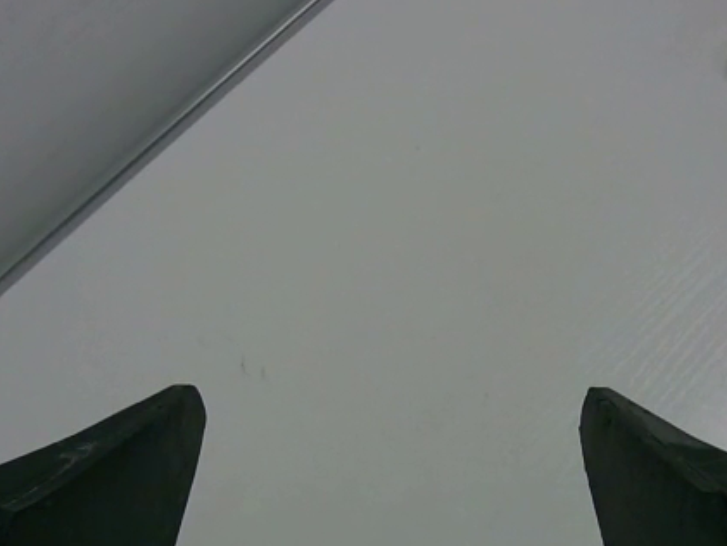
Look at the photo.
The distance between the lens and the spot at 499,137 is forty-three centimetres.
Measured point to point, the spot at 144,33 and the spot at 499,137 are thirty-one centimetres apart.
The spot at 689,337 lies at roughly thirty-two centimetres from the camera.
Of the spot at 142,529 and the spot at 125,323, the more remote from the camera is the spot at 125,323.
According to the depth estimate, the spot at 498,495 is thirty-one centimetres from the camera.
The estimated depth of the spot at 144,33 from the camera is fifty-six centimetres.
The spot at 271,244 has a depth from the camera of forty-five centimetres.
